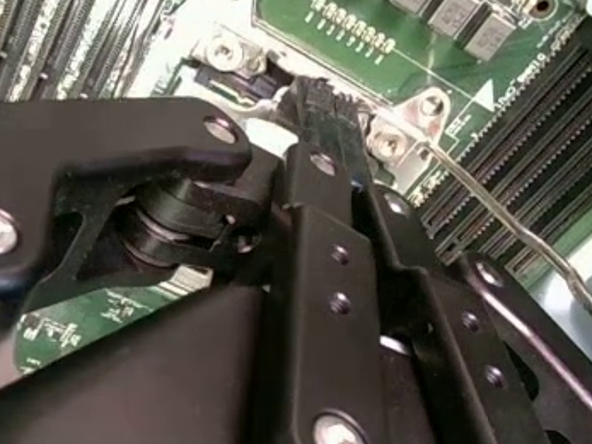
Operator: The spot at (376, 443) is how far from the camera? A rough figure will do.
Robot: 71 mm.
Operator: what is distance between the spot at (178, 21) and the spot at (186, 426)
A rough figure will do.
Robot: 113 mm.
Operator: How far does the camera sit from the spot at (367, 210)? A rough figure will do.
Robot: 131 mm.
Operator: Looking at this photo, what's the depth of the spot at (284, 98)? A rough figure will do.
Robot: 156 mm.
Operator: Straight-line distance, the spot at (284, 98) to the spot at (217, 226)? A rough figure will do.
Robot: 48 mm.
